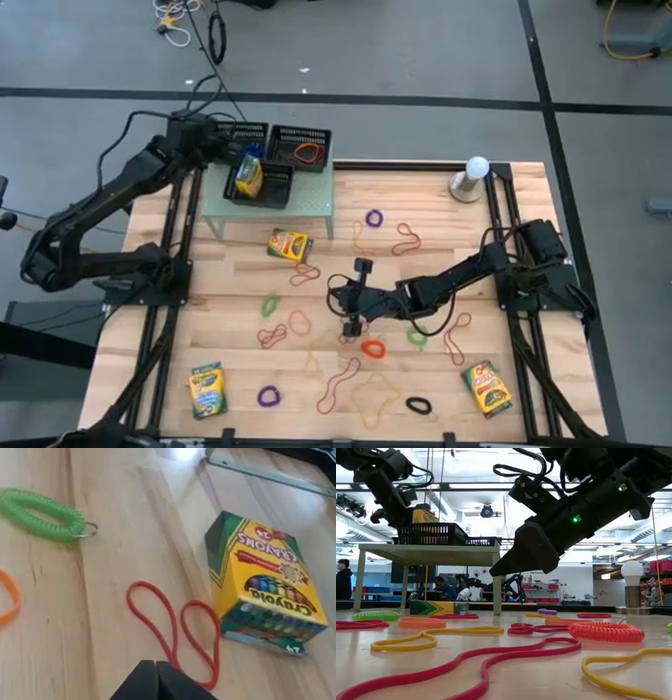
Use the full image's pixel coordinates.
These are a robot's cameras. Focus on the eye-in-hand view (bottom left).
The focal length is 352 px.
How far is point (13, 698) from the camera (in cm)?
16.3
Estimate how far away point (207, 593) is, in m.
0.257
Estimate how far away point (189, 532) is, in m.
0.296
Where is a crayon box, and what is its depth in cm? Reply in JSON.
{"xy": [265, 583], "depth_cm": 24.1}
